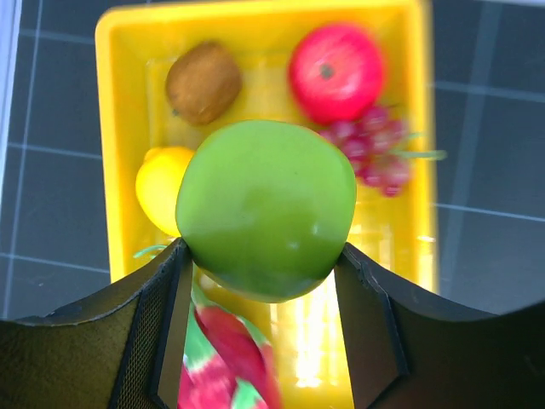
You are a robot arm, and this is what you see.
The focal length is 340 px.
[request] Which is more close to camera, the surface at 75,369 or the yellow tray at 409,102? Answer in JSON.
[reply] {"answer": "surface at 75,369"}
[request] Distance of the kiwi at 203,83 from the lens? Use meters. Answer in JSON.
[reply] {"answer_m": 0.262}
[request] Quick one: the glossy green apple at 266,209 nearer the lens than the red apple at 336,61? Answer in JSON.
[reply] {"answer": true}
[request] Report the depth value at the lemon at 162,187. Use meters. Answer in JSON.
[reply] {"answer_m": 0.252}
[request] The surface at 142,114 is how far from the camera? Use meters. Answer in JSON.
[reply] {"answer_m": 0.294}
